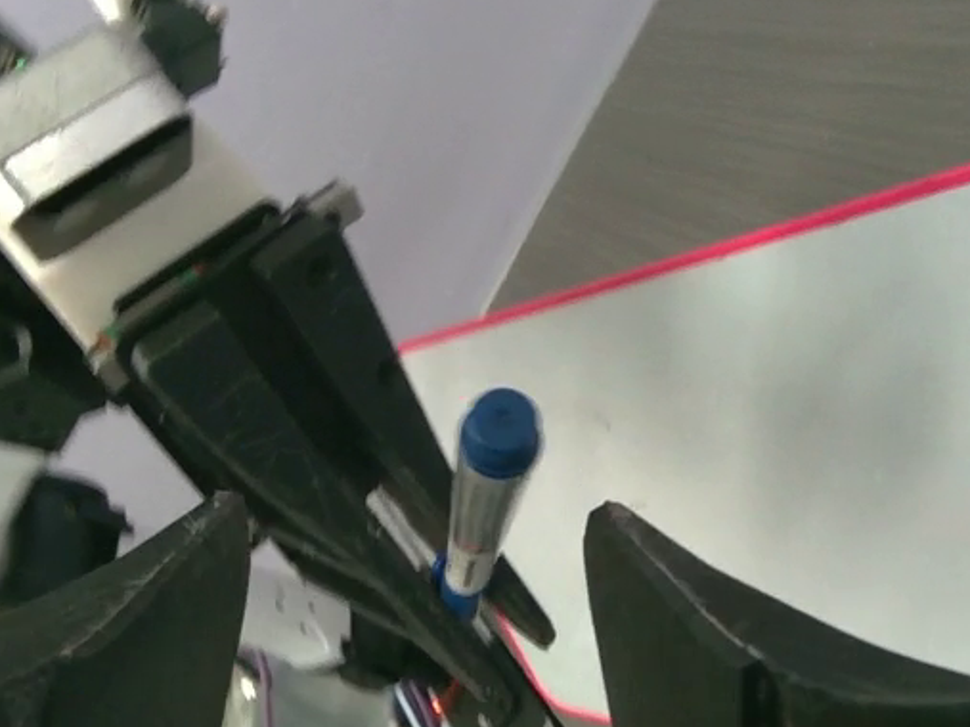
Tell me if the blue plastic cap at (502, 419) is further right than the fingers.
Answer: yes
